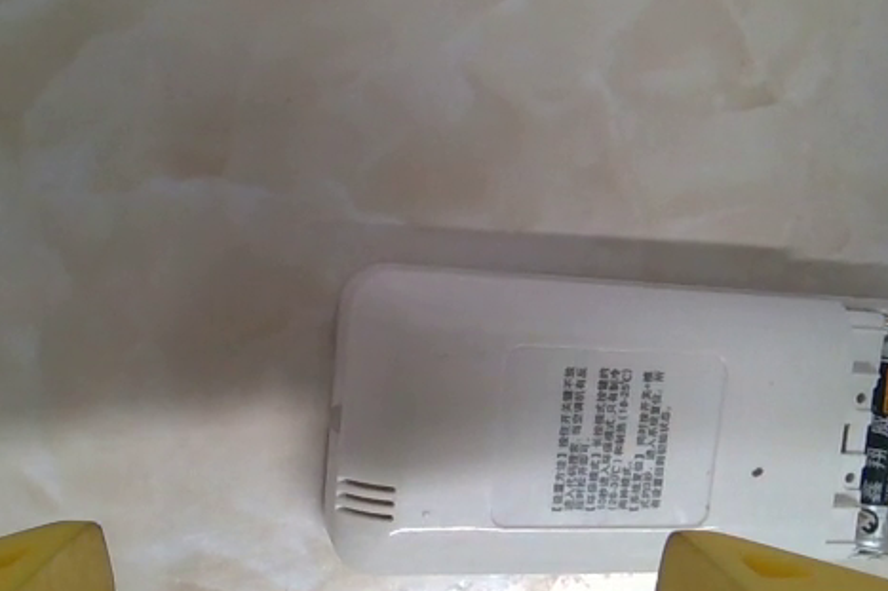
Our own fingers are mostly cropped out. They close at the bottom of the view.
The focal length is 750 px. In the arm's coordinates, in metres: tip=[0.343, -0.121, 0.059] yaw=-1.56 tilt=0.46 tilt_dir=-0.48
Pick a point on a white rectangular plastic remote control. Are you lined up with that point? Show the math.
White rectangular plastic remote control: pixel (544, 420)
Where the gripper would land: (342, 489)
Offset right in the image ≈ 0.034 m
Offset up in the image ≈ 0.011 m
Image right, in the arm's axes = (cos(yaw), sin(yaw)) = (cos(-1.56), sin(-1.56)) = (0.011, -1.000)
Image up, in the arm's axes = (-sin(yaw), cos(yaw)) = (1.000, 0.011)
Move = offset right * image right + offset up * image up = 0.034 * (0.011, -1.000) + 0.011 * (1.000, 0.011) = (0.011, -0.034) m
New position = tip + move = (0.343, -0.121) + (0.011, -0.034) = (0.354, -0.155) m
Distance to move = sqrt(0.011^2 + (-0.034)^2) = 0.036 m
Lined up (within 0.02 m)? 0.036 >= 0.02, so no
